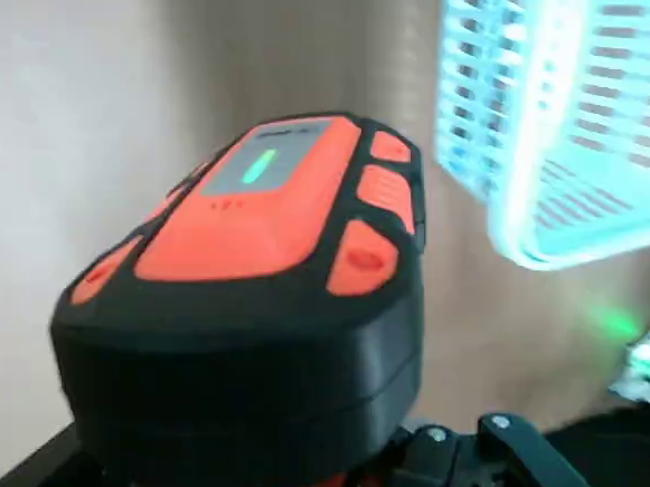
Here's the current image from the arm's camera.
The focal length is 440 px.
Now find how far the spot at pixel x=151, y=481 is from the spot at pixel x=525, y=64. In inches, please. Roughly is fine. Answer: 13 inches
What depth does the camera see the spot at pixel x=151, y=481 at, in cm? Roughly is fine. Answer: 7 centimeters
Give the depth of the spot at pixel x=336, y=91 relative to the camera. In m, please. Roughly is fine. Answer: 0.43 meters
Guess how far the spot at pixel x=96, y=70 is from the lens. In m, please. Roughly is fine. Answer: 0.37 meters
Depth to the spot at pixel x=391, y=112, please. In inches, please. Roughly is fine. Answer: 18 inches
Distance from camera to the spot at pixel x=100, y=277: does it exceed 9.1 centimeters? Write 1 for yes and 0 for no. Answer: 0
